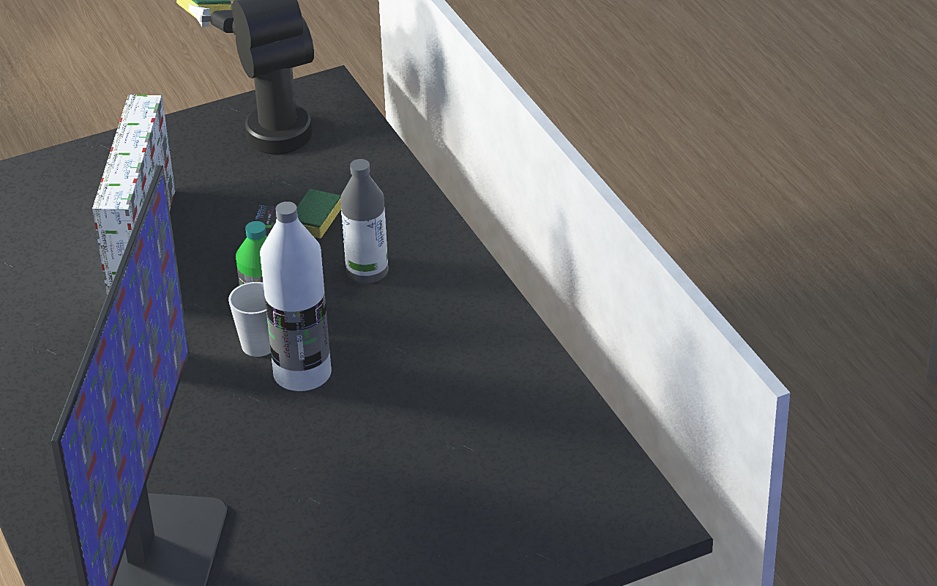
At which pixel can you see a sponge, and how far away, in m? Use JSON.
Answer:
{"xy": [318, 211], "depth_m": 3.610}

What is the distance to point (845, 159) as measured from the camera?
482.5 centimetres

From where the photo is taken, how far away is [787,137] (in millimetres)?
4894

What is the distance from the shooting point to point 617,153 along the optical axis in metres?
4.864

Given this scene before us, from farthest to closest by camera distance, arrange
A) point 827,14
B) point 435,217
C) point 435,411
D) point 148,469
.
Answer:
point 827,14 → point 435,217 → point 435,411 → point 148,469

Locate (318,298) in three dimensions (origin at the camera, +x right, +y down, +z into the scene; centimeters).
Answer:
(-21.9, 0.8, 322.8)

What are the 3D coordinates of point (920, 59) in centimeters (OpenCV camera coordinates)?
(104.5, -53.9, 511.6)

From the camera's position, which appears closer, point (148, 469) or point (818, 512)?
point (148, 469)

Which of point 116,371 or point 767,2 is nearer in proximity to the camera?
point 116,371

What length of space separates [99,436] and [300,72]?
2511 millimetres

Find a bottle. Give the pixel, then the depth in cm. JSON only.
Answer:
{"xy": [364, 226], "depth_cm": 343.8}

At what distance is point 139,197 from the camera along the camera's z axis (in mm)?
3429

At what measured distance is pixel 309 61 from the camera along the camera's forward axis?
3.829m

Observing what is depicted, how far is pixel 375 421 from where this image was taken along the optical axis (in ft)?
10.698

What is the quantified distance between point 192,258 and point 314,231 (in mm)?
201

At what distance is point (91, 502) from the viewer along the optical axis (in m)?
2.714

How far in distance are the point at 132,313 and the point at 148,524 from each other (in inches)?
13.53

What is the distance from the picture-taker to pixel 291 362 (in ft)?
10.766

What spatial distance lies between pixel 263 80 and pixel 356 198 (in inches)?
15.95
